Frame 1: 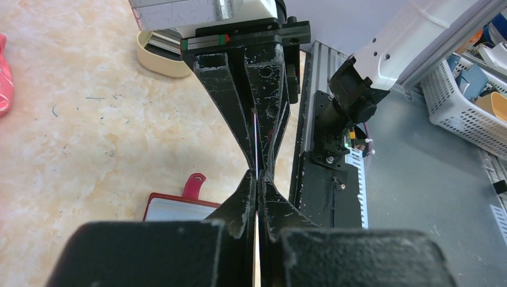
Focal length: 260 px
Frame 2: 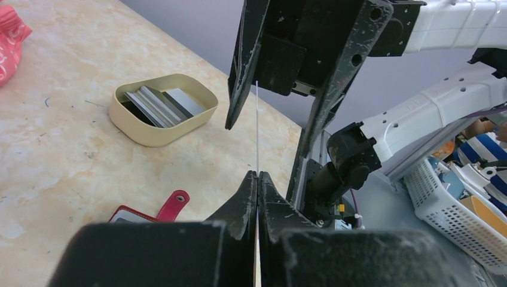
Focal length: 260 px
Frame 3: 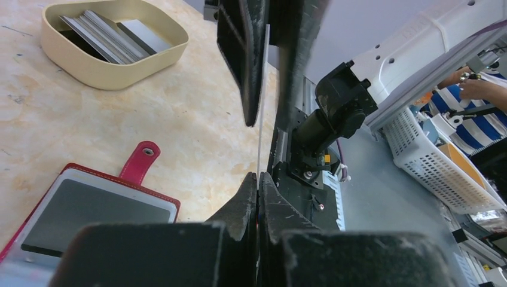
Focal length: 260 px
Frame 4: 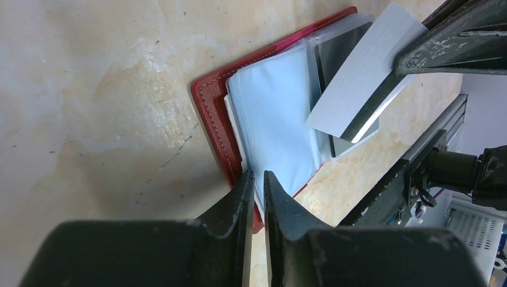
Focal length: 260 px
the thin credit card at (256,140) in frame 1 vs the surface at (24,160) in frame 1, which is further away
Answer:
The surface at (24,160) in frame 1
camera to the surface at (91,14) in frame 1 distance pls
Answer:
About 479 millimetres
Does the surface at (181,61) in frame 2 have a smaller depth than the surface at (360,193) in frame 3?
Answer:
No
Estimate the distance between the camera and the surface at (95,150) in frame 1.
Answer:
About 345 millimetres
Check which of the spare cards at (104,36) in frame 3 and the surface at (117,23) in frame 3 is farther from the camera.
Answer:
The surface at (117,23) in frame 3
